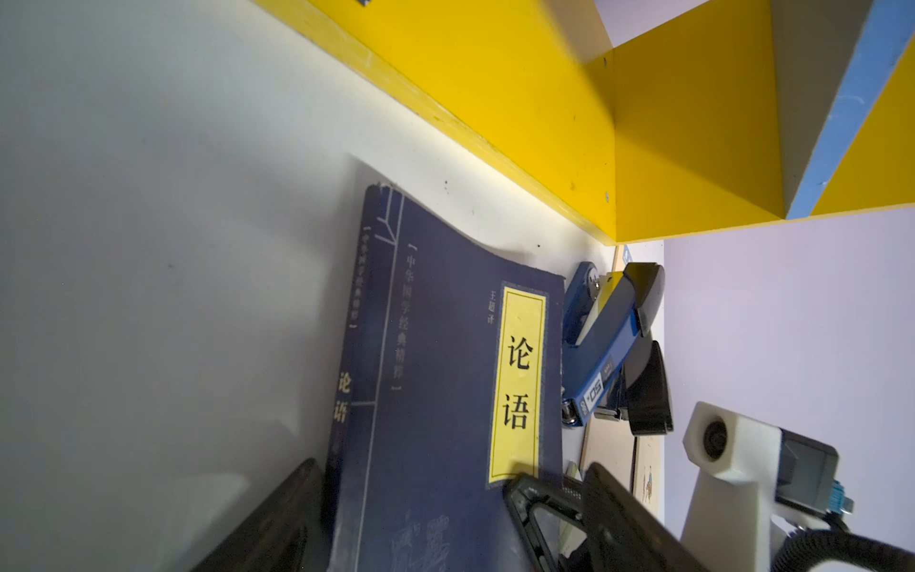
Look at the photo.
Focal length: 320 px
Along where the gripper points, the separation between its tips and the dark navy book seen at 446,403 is 3.1 centimetres.
